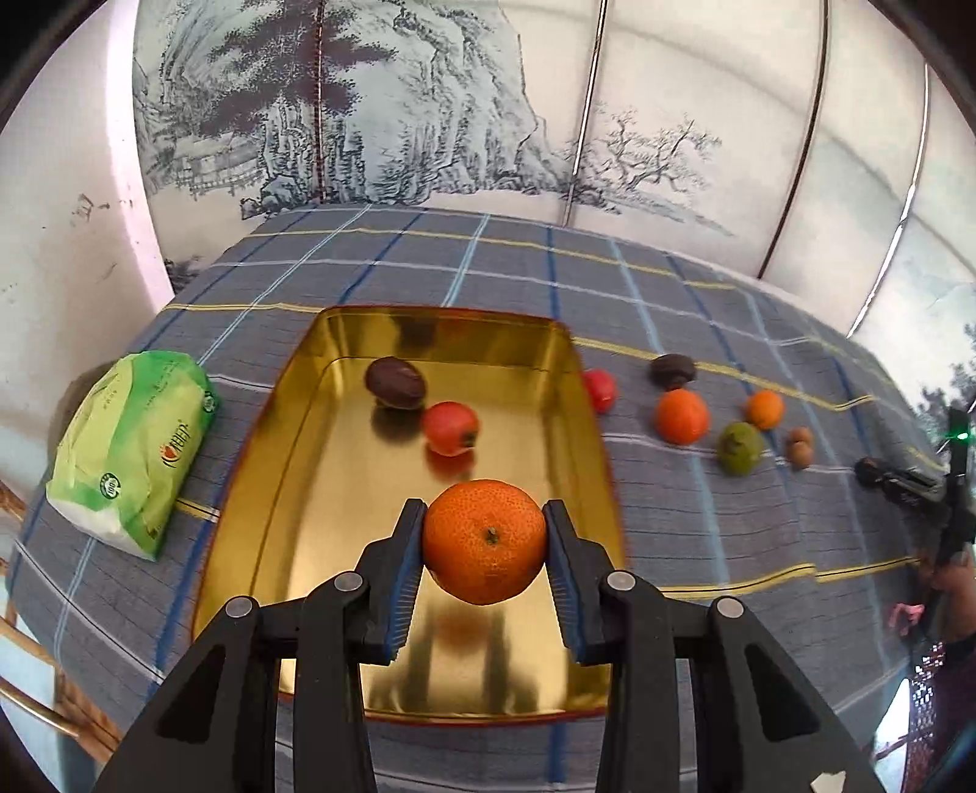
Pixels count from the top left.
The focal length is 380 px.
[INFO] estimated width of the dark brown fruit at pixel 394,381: 4.0 centimetres
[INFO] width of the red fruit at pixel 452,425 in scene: 3.1 centimetres
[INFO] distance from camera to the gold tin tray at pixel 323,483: 20.2 centimetres
